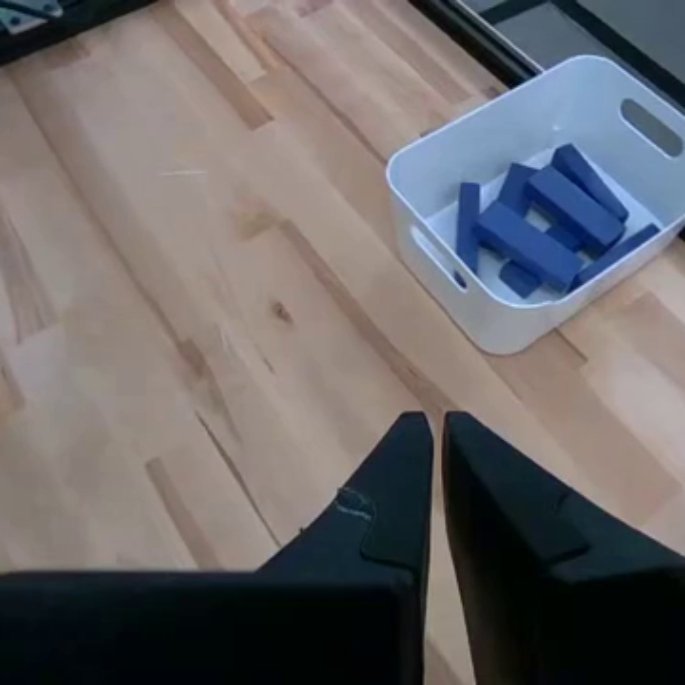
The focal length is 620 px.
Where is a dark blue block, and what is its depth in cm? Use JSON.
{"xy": [562, 198], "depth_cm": 43.8}
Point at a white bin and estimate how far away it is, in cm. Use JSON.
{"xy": [566, 105], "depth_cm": 45.5}
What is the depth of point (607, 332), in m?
0.426
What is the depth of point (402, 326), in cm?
42.9
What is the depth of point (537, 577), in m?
0.061
